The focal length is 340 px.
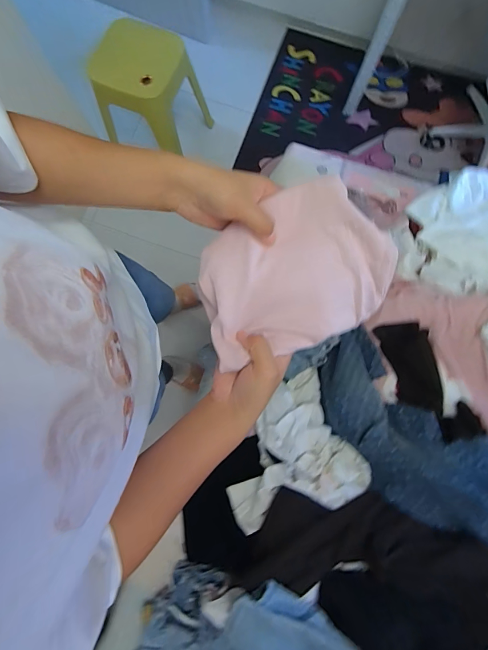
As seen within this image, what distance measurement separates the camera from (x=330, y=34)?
5.366 feet

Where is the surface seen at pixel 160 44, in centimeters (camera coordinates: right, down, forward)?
(-30.7, -103.4, 114.7)

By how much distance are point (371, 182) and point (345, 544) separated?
961 millimetres

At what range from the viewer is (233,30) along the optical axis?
1785 millimetres

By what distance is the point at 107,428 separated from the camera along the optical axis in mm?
282

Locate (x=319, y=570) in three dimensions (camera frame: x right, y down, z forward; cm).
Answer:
(15.7, 49.7, 75.8)

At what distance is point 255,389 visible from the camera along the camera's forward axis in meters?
0.383

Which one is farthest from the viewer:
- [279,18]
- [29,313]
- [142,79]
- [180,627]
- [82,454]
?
[279,18]

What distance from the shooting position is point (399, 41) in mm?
1618

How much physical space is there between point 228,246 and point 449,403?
2.199ft

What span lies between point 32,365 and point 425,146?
1.997 m

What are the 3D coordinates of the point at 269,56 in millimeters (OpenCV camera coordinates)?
(138, -1465, 1698)

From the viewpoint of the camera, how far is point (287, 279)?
0.371 meters

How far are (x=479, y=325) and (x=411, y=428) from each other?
0.880 feet

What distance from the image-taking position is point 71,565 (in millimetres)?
261

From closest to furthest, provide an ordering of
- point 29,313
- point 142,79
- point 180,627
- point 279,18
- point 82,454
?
point 29,313 < point 82,454 < point 180,627 < point 142,79 < point 279,18

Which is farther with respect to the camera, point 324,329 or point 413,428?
point 413,428

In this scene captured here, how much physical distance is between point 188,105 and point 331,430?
5.874ft

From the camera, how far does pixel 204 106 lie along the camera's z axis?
136.4 centimetres

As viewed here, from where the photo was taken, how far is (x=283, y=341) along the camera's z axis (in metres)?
0.390

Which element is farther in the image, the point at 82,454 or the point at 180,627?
the point at 180,627

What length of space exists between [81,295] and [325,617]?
33.64 inches

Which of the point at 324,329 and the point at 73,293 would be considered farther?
the point at 324,329
